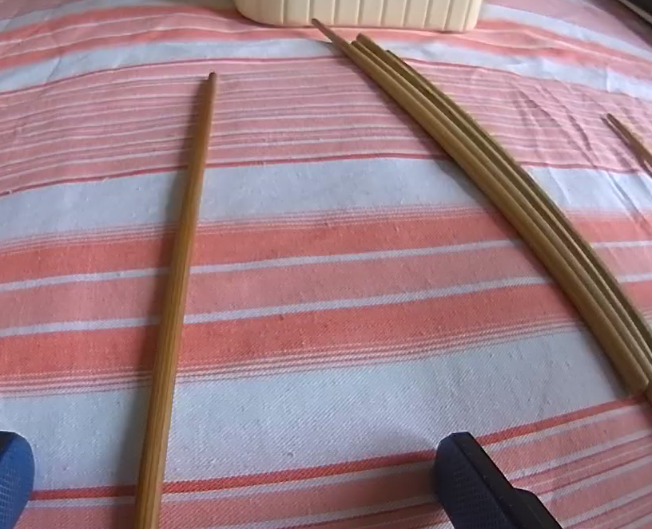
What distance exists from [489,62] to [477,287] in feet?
0.581

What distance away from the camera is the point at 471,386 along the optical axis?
127 mm

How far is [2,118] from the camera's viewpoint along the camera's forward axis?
179 mm

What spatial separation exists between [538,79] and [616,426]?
0.213 metres

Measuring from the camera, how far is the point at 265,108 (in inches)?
7.75

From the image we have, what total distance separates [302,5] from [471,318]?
0.200 meters

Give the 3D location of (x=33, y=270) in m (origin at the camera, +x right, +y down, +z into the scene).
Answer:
(-0.088, 0.001, 0.130)

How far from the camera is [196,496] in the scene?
9.8cm

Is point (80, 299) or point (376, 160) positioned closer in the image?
point (80, 299)

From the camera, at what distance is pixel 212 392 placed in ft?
0.379

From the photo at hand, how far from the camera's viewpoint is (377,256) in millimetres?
152

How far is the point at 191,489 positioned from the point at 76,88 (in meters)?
0.185

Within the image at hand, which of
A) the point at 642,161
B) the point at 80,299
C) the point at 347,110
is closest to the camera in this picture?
the point at 80,299

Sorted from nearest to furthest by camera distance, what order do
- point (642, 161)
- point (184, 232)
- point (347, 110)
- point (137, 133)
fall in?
point (184, 232) < point (137, 133) < point (347, 110) < point (642, 161)

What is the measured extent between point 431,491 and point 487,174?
122 millimetres

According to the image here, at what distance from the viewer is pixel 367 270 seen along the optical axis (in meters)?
0.148

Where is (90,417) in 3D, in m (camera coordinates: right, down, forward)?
(-0.056, 0.037, 0.105)

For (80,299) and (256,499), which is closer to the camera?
(256,499)

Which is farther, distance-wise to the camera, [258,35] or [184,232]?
[258,35]

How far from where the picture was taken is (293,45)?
0.240 meters

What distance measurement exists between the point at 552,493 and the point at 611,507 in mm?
22

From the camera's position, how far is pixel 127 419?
0.107 meters

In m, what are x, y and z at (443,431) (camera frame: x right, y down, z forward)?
(0.031, 0.041, 0.118)
